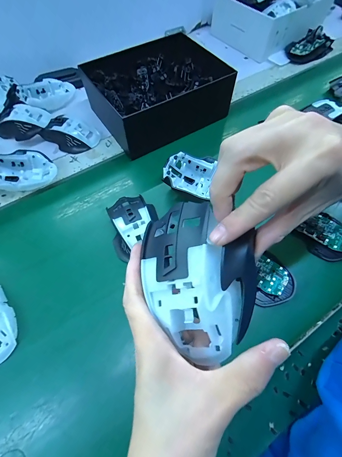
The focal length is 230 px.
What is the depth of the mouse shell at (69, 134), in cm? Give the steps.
Edge pixels: (50, 119), (94, 147)
Actual size ≈ 9.8 cm
Size in pixels = sqrt((94 - 50)^2 + (147 - 119)^2) = 52 px
Depth = focal length * actual size / size in pixels = 230 * 9.8 / 52 = 43.3 cm
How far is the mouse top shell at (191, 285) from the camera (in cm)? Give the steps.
Edge pixels: (203, 202), (203, 367)
Actual size ≈ 11.7 cm
Size in pixels = 367 - 202 = 165 px
Depth = focal length * actual size / size in pixels = 230 * 11.7 / 165 = 16.3 cm
